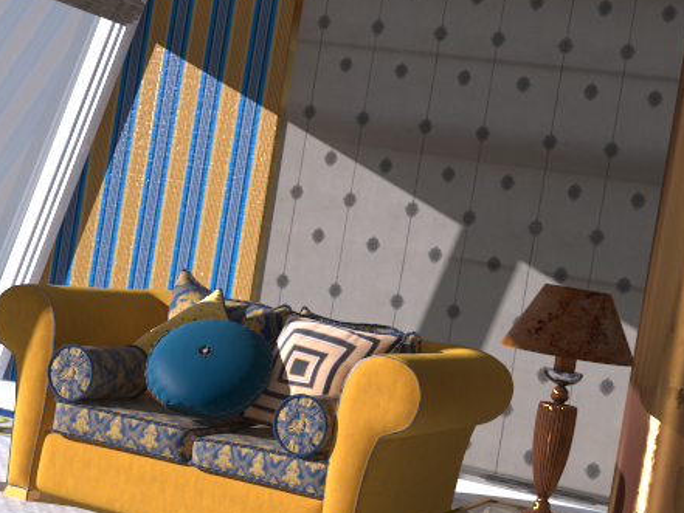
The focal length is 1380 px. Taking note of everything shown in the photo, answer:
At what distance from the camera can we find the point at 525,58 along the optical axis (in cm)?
679

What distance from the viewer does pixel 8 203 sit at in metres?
32.2

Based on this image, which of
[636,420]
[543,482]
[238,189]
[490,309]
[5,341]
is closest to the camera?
[543,482]

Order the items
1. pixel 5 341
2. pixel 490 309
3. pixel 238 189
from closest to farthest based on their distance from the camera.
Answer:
pixel 5 341 → pixel 490 309 → pixel 238 189

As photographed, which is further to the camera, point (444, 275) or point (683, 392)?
point (444, 275)

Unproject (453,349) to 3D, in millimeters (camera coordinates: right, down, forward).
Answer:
(445, 370, 5449)

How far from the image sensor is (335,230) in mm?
7159

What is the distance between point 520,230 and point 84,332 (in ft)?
7.70

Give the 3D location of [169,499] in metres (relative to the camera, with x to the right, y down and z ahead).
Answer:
(-0.63, 0.89, 5.03)

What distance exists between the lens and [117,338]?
18.4 feet

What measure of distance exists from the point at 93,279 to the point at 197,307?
2377 mm

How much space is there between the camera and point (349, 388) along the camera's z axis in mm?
4720

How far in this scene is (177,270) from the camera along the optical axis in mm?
7494

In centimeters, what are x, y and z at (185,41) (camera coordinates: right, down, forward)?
(-85, -117, 755)

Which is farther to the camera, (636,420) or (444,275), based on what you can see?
(444,275)

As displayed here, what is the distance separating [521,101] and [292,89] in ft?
4.16

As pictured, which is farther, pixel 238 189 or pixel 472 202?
pixel 238 189

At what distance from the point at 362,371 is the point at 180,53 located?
3364 mm

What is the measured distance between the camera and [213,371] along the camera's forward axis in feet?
16.6

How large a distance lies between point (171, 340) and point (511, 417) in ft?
7.09

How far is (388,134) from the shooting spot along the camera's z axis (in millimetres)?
7066

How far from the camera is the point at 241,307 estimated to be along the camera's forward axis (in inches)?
221

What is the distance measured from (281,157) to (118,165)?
3.25ft
